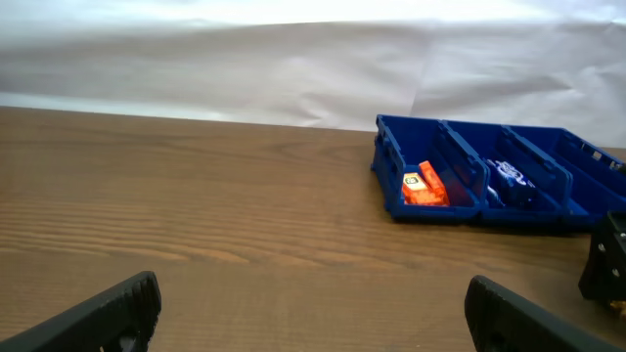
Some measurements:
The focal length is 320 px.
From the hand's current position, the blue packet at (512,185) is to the right.
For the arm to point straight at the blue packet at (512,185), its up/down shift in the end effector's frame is 0.114m down.
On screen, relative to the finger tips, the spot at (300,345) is lower.
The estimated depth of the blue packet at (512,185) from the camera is 0.400m.
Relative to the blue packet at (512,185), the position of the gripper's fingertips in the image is lower.
